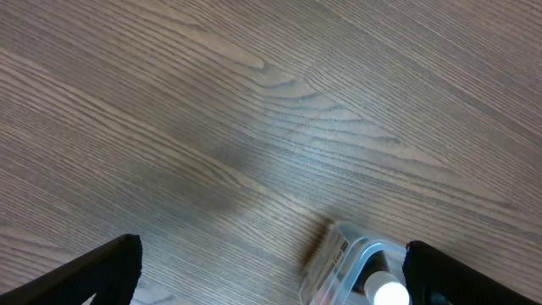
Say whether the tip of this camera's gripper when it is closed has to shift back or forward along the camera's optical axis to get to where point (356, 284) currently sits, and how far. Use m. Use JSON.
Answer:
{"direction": "forward", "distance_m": 0.144}

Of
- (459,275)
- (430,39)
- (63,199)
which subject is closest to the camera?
(459,275)

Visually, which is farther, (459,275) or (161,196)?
(161,196)

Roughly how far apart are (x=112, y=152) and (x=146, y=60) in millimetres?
105

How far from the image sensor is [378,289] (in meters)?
0.217

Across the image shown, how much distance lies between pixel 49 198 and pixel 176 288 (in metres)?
0.168

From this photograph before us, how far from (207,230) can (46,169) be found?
181 mm

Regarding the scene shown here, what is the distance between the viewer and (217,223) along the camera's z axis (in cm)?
31.2

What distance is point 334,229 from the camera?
0.327 meters

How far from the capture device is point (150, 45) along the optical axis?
29.3cm

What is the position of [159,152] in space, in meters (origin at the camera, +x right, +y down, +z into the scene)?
(-0.123, -0.002, 0.300)

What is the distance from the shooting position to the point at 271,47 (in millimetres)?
308

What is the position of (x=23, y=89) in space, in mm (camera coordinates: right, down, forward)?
(-257, -66, 281)

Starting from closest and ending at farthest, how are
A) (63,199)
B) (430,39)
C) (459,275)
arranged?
(459,275), (63,199), (430,39)

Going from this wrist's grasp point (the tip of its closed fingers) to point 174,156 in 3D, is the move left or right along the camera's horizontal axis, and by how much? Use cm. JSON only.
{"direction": "left", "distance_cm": 10.6}

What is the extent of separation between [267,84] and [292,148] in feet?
0.257

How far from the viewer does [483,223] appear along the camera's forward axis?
1.158 feet

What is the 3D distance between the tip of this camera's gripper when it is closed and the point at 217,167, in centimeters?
22.3

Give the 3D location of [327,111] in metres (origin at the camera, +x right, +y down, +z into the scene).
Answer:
(0.064, -0.049, 0.320)

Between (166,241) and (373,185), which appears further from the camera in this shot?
(373,185)

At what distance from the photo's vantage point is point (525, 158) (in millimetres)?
354

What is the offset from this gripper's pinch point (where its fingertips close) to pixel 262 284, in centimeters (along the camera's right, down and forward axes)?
(-1.1, 12.0, 22.8)

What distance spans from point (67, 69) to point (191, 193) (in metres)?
0.183

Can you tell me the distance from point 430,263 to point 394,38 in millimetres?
312

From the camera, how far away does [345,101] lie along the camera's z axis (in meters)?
0.321

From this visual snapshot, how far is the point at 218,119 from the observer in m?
0.306
